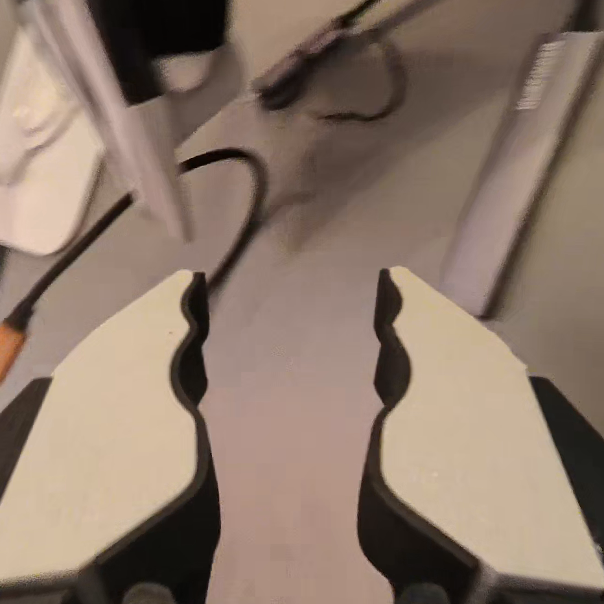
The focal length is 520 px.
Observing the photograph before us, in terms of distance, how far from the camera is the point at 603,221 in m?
0.178

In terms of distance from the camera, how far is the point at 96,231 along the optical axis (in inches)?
11.07

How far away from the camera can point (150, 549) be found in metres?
0.065

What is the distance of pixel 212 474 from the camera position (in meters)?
0.077

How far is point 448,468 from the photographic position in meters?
0.074

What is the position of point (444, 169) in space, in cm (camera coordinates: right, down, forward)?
(5.7, -5.2, 21.2)

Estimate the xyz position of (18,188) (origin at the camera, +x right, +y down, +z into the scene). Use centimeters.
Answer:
(-21.1, -8.3, 38.6)

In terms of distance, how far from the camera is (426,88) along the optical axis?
0.225 m

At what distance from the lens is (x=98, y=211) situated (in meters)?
0.333

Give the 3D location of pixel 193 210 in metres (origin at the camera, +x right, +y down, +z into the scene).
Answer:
(-0.060, -0.049, 0.285)

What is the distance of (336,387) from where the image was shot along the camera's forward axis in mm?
216

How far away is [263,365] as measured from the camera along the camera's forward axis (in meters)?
0.238
